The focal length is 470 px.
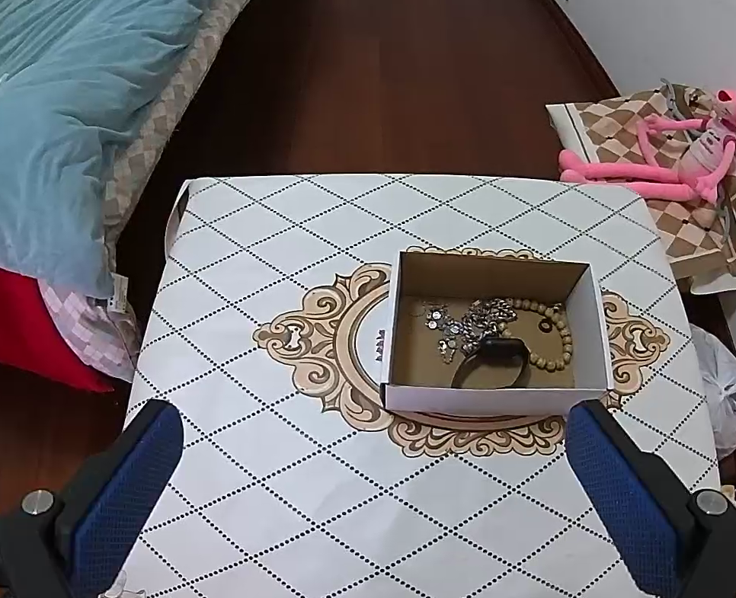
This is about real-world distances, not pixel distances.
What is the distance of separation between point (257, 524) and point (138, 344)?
36.2 cm

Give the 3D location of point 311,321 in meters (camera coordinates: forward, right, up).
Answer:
(0.446, -0.054, -0.021)

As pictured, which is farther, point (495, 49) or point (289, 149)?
point (495, 49)

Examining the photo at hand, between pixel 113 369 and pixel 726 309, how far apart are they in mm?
1160

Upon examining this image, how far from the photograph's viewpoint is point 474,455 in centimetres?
37.6

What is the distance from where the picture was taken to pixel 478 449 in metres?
0.378

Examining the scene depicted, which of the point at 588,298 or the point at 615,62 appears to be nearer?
the point at 588,298

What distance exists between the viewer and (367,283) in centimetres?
46.4

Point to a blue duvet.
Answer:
(11, 78)

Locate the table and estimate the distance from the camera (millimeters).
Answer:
(292,512), 357 millimeters

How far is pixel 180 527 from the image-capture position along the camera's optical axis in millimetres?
346

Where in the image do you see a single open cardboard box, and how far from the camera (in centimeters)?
(491, 401), 35.3 centimeters

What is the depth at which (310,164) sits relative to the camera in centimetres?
118.4

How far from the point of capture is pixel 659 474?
0.077 m

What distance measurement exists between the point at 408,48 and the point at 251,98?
0.585 m

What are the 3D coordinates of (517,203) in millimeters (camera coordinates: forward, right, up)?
(510, 172, 109)

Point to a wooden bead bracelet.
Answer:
[552, 333]

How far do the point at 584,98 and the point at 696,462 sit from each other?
1.330 meters

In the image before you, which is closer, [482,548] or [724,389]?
[482,548]

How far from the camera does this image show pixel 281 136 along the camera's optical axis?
1242mm

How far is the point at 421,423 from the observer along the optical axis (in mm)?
392
